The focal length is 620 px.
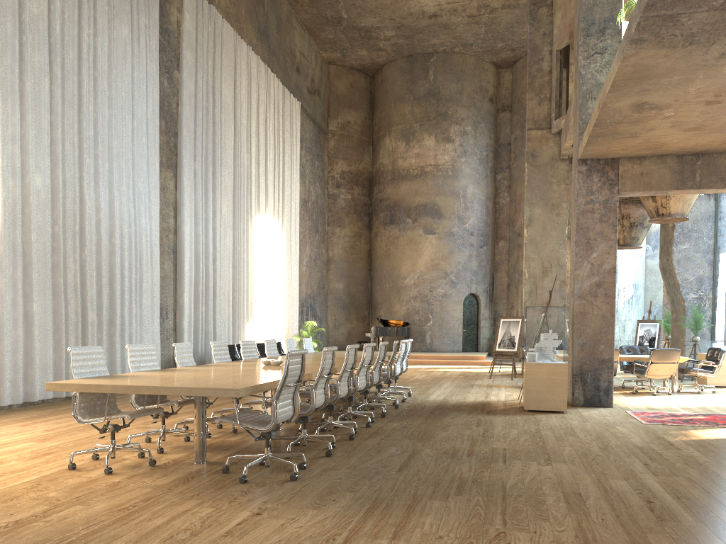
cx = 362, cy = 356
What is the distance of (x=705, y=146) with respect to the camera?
29.2 ft

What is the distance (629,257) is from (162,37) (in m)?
17.3

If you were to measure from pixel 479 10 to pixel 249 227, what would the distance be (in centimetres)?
1087

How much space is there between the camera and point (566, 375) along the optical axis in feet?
29.4

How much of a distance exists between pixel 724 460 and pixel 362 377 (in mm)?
3976

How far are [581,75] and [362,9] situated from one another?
1309 cm

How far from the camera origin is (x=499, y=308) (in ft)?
82.1

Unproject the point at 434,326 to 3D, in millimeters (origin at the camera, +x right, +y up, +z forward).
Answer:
(2710, 1115, 23695)

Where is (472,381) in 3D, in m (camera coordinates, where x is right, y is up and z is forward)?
(2.55, -0.59, 14.50)

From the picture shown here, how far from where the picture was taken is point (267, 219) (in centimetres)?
1791

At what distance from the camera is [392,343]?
24.4m

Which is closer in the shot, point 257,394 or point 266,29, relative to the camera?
point 257,394

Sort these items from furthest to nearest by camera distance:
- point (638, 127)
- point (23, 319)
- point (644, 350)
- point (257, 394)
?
point (644, 350) > point (257, 394) > point (23, 319) > point (638, 127)

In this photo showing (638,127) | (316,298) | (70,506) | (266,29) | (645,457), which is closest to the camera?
(70,506)

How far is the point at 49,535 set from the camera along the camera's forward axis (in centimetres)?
356

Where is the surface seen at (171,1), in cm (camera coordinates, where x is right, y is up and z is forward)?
(-401, 743, 1303)

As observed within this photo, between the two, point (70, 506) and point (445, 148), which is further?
point (445, 148)

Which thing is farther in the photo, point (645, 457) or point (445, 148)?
point (445, 148)

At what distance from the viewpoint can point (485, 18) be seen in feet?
67.9

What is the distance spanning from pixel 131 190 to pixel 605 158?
8205mm

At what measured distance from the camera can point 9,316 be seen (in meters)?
8.73

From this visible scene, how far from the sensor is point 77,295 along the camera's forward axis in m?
10.1

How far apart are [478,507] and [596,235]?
6813mm
